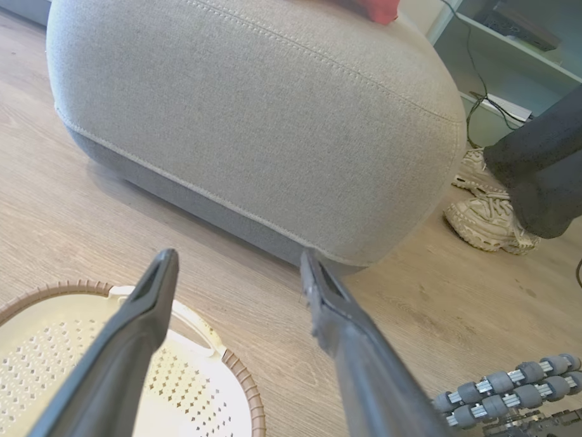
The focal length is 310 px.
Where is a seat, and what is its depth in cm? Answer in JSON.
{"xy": [258, 114], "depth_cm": 36.7}
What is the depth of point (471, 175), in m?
1.011
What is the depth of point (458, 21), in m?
1.217
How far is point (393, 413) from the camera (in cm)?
5.5
